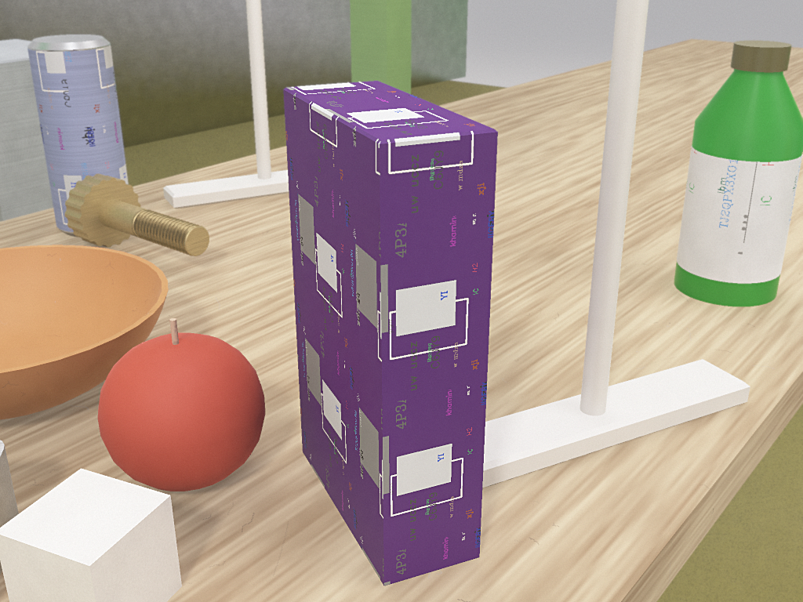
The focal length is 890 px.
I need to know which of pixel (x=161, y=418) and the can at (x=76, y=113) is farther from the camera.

the can at (x=76, y=113)

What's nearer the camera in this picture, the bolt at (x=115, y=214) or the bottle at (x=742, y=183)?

the bottle

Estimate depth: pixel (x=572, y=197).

720 millimetres

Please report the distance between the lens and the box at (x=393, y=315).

264 millimetres

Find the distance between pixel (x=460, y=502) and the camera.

303 millimetres

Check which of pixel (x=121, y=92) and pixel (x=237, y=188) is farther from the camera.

pixel (x=121, y=92)

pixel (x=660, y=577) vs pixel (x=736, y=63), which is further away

pixel (x=736, y=63)

